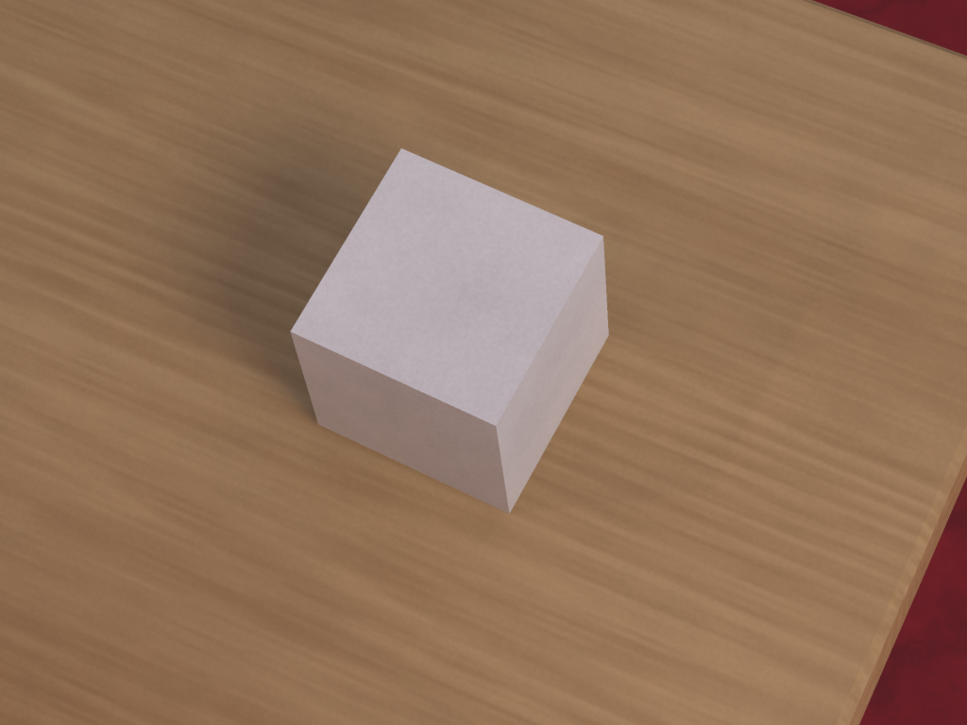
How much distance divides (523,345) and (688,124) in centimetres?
8.4

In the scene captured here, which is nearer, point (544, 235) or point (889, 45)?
point (544, 235)

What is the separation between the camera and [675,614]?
48.5 centimetres

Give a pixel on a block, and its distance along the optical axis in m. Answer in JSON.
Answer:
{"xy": [454, 328], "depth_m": 0.467}

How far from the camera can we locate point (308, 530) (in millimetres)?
497

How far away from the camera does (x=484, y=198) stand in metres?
0.477

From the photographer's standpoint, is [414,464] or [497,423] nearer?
[497,423]

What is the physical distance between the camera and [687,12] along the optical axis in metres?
0.538

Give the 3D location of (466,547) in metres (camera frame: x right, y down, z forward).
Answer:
(-0.003, 0.034, 0.493)

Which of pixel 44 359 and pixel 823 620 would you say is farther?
pixel 44 359

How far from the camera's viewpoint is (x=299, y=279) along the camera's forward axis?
51.8cm

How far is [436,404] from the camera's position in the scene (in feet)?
1.522

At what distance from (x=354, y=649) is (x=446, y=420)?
0.048 meters

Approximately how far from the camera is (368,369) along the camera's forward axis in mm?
466

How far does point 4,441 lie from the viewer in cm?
50.8

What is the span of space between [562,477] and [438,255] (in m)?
0.052

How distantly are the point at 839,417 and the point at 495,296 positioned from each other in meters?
0.074

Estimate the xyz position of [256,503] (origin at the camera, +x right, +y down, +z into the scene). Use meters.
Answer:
(-0.042, 0.026, 0.499)
